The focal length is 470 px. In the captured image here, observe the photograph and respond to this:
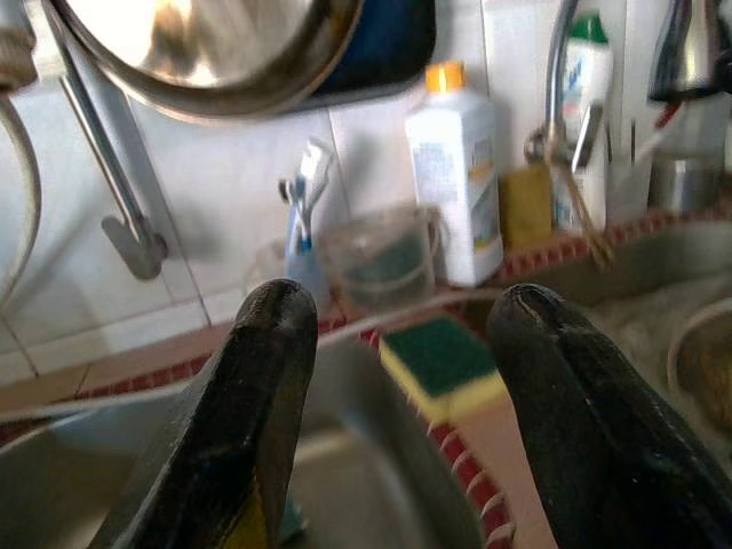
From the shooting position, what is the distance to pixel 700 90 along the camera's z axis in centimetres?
33.5

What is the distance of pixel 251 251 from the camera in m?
0.524

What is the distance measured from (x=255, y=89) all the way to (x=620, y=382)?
40.2cm

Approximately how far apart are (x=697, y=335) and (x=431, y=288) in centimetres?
30.4

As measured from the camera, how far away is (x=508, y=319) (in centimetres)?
9.8

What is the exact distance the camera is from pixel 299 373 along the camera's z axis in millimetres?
85

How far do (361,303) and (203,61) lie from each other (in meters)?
0.257

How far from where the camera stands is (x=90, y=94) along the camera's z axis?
422 mm

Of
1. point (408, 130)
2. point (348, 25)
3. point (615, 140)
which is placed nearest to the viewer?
point (348, 25)

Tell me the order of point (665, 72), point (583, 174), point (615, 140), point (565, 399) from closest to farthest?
point (565, 399), point (665, 72), point (583, 174), point (615, 140)

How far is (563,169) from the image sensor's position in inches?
21.51

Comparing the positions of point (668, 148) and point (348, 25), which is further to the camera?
point (668, 148)

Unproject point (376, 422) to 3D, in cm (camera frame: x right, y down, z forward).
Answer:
(0.8, 15.8, 49.0)

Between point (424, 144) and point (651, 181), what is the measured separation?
34.3 centimetres

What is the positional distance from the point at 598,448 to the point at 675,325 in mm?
561

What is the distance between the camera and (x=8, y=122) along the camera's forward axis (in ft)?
1.050

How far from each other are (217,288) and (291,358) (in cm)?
48.0

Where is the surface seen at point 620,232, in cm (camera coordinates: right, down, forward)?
(31.5, -5.1, 58.0)

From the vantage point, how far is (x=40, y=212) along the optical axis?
40.4 cm

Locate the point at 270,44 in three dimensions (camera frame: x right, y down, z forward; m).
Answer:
(-0.081, -0.187, 0.376)

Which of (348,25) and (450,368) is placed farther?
(348,25)

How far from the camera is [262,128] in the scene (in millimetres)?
478

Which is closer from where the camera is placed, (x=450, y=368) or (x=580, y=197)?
(x=450, y=368)
